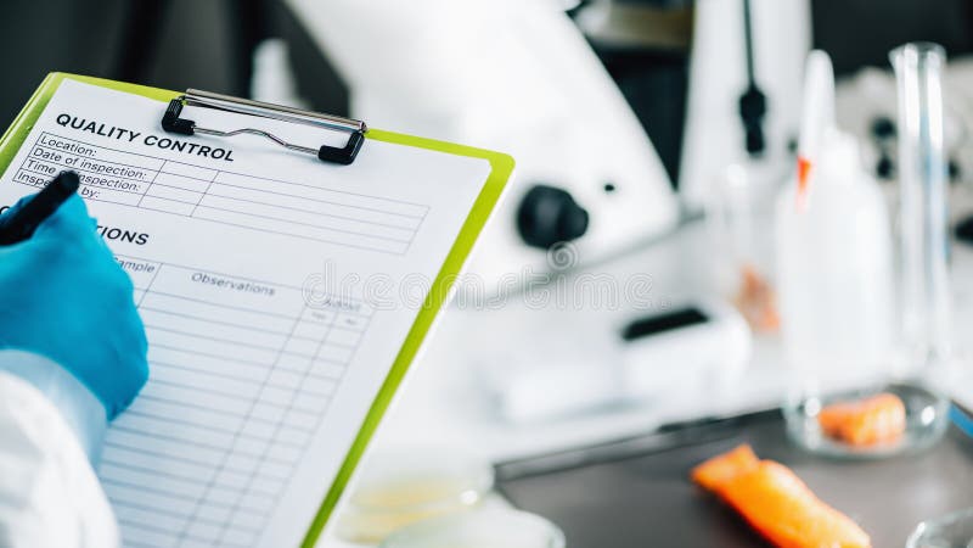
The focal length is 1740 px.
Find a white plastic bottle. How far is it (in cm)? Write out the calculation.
Pixel: (833, 256)
Opposite edges: (821, 51), (838, 390)
Apparent size = √((838 − 821)² + (390 − 51)²) = 339 px
Actual size ≈ 21.6 cm
Distance = focal length × actual size / apparent size = 1740 × 21.6 / 339 = 110.9 cm
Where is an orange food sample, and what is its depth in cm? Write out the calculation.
Pixel: (865, 420)
Opposite edges: (817, 423), (904, 417)
Apparent size = √((904 − 817)² + (423 − 417)²) = 87 px
Actual size ≈ 5.1 cm
Distance = focal length × actual size / apparent size = 1740 × 5.1 / 87 = 102.0 cm
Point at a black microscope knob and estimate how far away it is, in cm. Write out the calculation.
Pixel: (550, 217)
Opposite edges: (517, 214), (586, 219)
Apparent size = √((586 − 517)² + (219 − 214)²) = 69 px
Actual size ≈ 4.5 cm
Distance = focal length × actual size / apparent size = 1740 × 4.5 / 69 = 113.5 cm
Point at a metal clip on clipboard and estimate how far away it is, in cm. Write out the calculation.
Pixel: (266, 113)
Opposite edges: (169, 106), (364, 140)
Apparent size = √((364 − 169)² + (140 − 106)²) = 198 px
Actual size ≈ 9.6 cm
Distance = focal length × actual size / apparent size = 1740 × 9.6 / 198 = 84.4 cm
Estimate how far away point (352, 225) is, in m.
0.814
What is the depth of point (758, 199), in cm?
125.6
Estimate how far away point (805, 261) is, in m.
1.110
